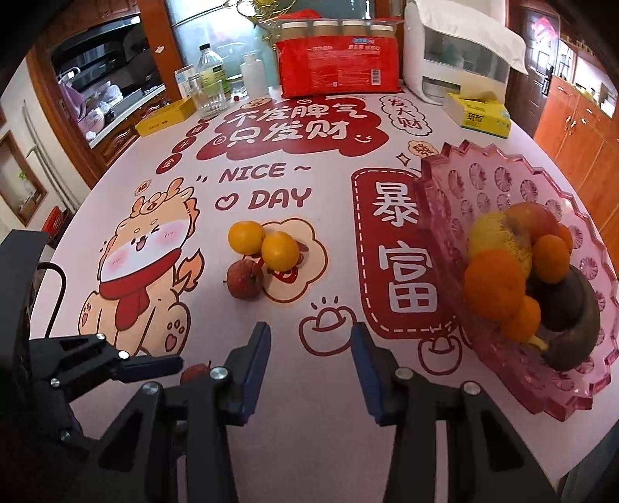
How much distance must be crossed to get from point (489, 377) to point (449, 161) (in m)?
0.198

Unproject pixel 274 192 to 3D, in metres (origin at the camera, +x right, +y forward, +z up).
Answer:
(-0.042, 0.267, 0.087)

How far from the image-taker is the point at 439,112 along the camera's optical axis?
0.383m

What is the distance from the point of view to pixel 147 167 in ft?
1.216

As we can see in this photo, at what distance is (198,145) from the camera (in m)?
0.375

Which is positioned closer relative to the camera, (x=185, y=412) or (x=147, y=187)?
(x=185, y=412)

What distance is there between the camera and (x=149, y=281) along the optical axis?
219mm

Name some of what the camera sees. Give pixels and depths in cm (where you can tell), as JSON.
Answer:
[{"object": "pink plastic fruit plate", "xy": [499, 185], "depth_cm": 19.6}, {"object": "white appliance", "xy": [460, 58]}, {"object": "red package", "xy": [341, 69], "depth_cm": 38.9}, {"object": "yellow tissue box", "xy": [480, 114], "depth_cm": 30.3}]

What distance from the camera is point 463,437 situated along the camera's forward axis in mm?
48

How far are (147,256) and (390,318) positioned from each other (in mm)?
275

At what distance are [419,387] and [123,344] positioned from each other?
26.3 cm

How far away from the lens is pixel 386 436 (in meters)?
0.130

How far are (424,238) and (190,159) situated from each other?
1.293ft

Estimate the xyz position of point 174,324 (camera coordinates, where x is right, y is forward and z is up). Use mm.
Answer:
(-127, 191, -54)

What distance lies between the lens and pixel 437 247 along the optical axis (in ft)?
0.413

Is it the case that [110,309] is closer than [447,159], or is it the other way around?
[447,159]

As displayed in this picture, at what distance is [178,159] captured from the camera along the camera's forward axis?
0.358 metres

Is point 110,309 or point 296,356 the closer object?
point 296,356
